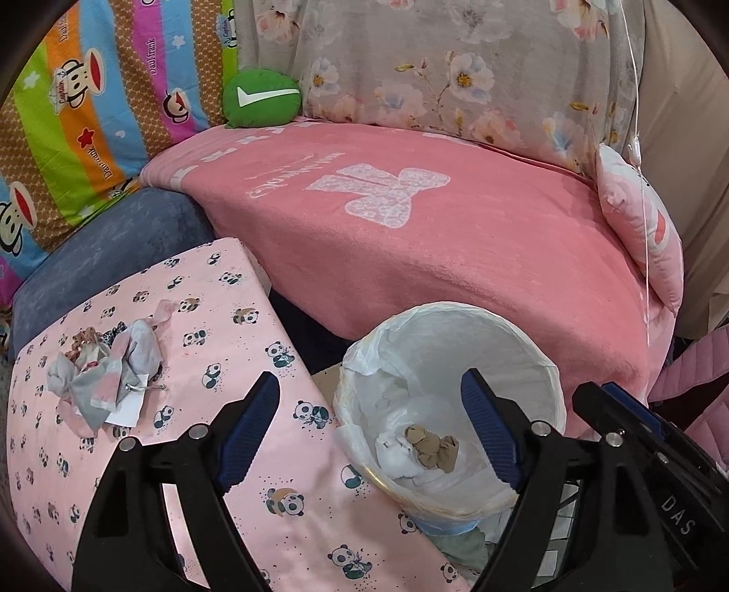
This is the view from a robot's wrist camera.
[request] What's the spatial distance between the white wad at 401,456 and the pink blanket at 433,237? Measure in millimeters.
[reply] roughly 336 millimeters
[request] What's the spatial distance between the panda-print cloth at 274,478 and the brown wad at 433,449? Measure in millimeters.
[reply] roughly 293 millimeters
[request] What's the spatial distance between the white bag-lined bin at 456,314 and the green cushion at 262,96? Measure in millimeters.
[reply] roughly 1150 millimeters
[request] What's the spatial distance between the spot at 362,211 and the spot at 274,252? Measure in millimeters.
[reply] roughly 202 millimeters
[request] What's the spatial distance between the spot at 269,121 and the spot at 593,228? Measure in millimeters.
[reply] roughly 1178 millimeters
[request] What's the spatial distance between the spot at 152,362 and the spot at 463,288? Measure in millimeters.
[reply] roughly 397 millimeters
